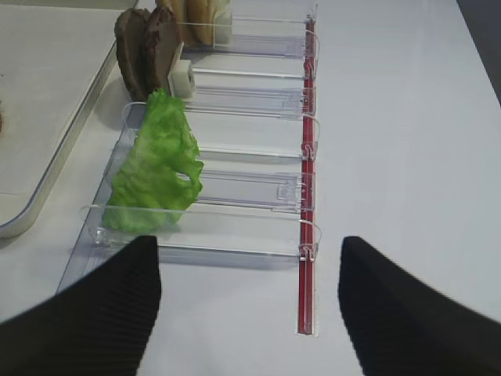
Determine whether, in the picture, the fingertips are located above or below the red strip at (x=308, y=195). below
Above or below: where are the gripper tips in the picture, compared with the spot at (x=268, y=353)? above
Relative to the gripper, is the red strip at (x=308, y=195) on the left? no
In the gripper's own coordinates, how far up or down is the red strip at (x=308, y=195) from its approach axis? 7.2 centimeters down
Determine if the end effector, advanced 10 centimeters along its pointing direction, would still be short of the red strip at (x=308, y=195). yes
